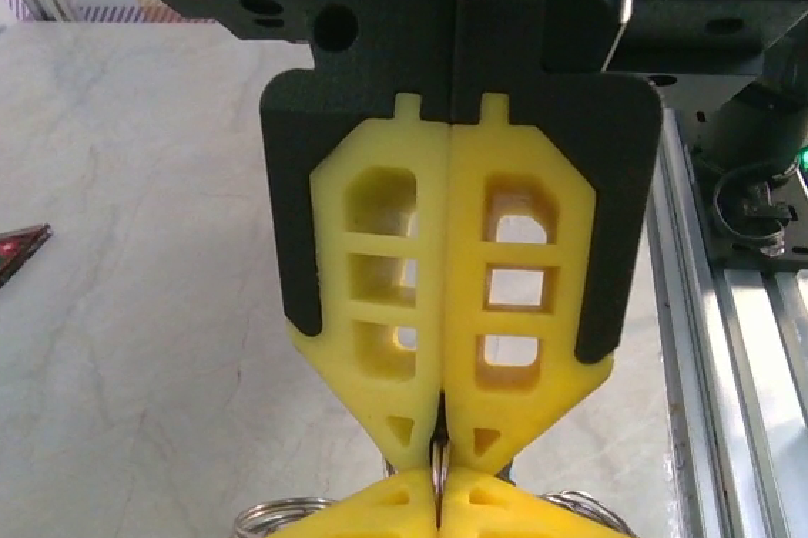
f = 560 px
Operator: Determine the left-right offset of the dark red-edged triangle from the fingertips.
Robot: Left 29.8 centimeters.
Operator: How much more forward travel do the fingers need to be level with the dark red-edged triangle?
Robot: Approx. 29.4 centimeters.
